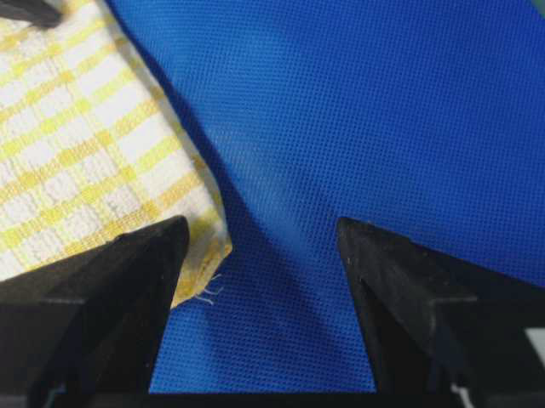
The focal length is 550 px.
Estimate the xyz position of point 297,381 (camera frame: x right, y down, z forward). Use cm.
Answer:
(0.9, 5.3, 17.2)

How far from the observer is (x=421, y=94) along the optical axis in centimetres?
19.6

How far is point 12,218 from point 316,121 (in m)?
0.108

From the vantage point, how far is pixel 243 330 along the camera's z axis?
177 millimetres

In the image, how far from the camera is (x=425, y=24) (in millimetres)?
203

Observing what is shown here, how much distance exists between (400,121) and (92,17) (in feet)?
0.393

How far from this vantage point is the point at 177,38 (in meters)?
0.207

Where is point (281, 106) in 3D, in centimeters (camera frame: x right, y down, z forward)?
(0.4, -3.8, 19.8)

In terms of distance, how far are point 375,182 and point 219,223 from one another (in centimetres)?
5.5

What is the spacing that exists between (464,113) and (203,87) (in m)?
0.093

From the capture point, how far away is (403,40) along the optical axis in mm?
202

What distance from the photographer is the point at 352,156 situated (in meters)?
0.193

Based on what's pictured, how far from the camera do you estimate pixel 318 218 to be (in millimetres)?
186

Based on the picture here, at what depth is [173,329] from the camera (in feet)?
0.584

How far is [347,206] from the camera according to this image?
0.187 metres

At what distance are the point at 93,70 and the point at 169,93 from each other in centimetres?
2.9

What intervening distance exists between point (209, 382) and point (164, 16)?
134 millimetres

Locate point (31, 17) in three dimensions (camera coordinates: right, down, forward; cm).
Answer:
(-8.7, -7.1, 20.2)
